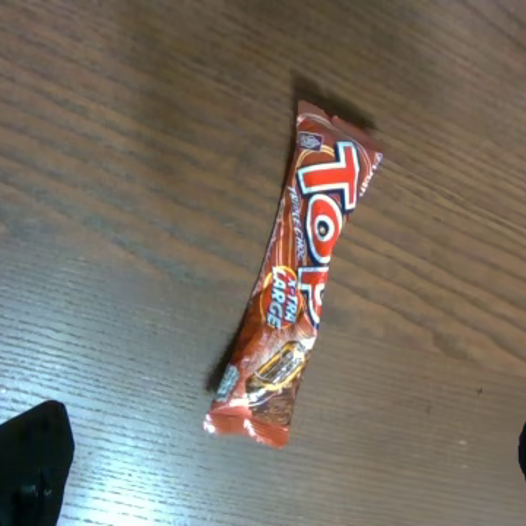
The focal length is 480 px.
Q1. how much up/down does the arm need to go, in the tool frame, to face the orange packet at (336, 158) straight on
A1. Up 0.018 meters.

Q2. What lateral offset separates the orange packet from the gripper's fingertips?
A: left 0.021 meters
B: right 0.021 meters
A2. B: right 0.021 meters

